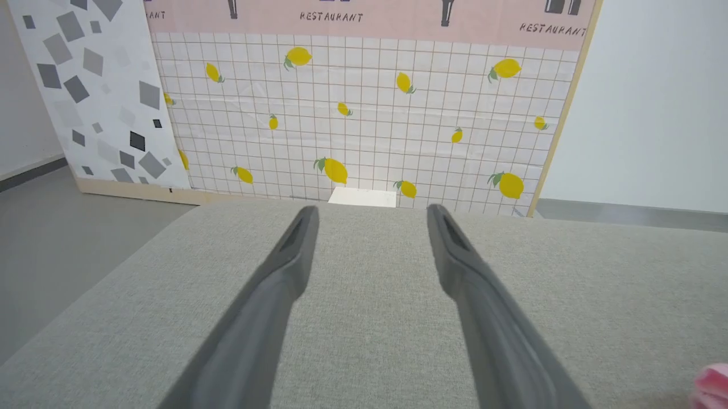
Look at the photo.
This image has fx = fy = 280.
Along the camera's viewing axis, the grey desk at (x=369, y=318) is 10.0 inches out.
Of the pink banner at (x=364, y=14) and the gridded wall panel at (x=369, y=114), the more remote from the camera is the gridded wall panel.
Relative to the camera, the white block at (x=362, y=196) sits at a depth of 36.8 inches.
